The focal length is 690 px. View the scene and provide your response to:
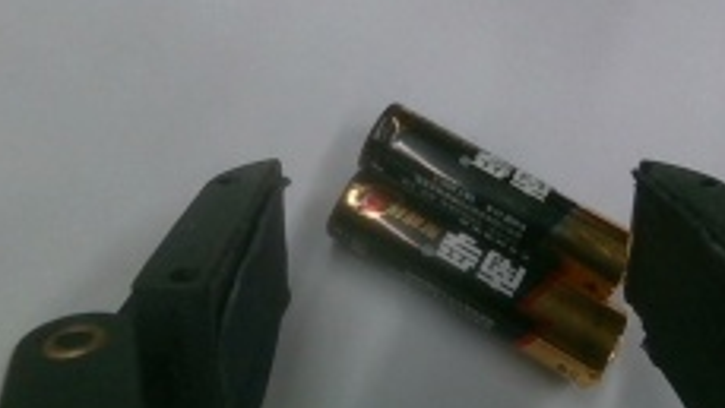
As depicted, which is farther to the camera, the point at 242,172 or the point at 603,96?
the point at 603,96

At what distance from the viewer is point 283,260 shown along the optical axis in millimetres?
95

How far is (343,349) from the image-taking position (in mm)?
115

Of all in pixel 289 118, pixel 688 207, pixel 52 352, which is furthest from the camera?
pixel 289 118

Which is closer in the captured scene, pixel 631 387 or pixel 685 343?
pixel 685 343

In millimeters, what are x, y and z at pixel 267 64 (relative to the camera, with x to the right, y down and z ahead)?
(-19, -29, 141)

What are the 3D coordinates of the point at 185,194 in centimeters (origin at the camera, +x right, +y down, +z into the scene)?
(-3.2, -0.2, 12.5)

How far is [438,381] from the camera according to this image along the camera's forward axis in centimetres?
11.4

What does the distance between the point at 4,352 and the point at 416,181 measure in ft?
0.232

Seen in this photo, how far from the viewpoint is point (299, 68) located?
0.141m

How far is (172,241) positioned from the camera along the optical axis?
77 millimetres

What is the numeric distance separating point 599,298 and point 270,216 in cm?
5.7

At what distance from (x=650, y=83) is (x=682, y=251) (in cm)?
7.9

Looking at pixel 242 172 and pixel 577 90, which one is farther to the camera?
pixel 577 90

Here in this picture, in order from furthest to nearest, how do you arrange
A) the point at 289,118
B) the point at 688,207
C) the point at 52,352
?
1. the point at 289,118
2. the point at 688,207
3. the point at 52,352

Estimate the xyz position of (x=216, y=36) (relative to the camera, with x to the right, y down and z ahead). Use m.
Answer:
(-0.030, -0.035, 0.143)

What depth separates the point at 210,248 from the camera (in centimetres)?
7.4

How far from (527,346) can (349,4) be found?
3.29 inches

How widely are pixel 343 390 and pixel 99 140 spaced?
0.064 meters

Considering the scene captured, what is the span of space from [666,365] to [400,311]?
4.5cm

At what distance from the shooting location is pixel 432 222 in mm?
114

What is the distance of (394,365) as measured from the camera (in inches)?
4.53

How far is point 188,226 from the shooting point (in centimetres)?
8.0
